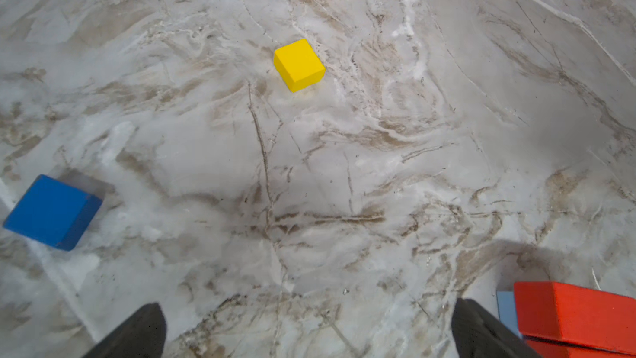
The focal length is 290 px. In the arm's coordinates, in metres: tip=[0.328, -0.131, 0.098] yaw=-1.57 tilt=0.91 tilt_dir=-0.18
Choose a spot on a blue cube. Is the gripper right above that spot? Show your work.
Blue cube: pixel (53, 211)
Where the gripper would land: (275, 311)
Offset right in the image ~ -0.123 m
Offset up in the image ~ 0.048 m
Image right, in the arm's axes = (cos(yaw), sin(yaw)) = (cos(-1.57), sin(-1.57)) = (0.001, -1.000)
Image up, in the arm's axes = (-sin(yaw), cos(yaw)) = (1.000, 0.001)
Move = offset right * image right + offset up * image up = -0.123 * (0.001, -1.000) + 0.048 * (1.000, 0.001) = (0.048, 0.123) m
Target = tip + move = (0.328, -0.131) + (0.048, 0.123) = (0.376, -0.008) m
Length of the move = sqrt(0.048**2 + 0.123**2) = 0.132 m
Lined up (within 0.02 m)? 0.132 >= 0.02, so no
